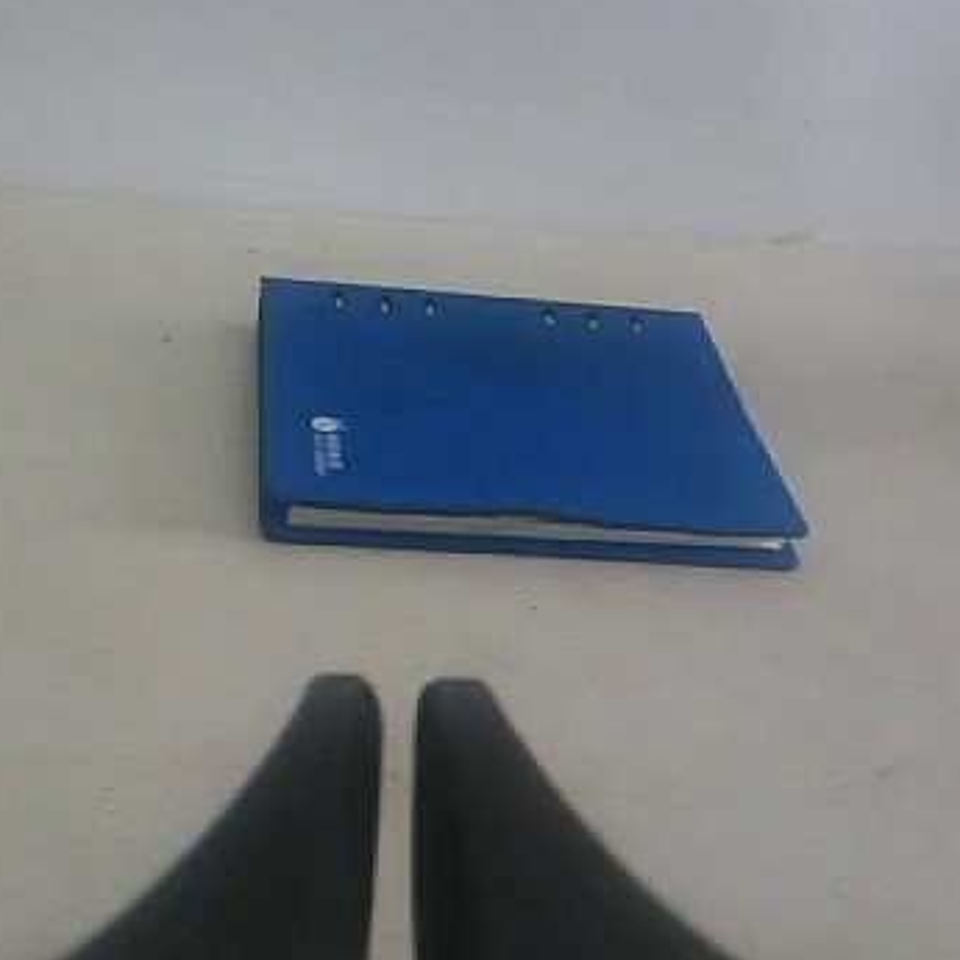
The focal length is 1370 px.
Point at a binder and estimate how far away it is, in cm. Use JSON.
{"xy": [429, 421], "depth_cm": 50.7}
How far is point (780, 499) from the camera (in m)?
0.500
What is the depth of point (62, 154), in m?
0.670
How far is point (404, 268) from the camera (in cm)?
66.6
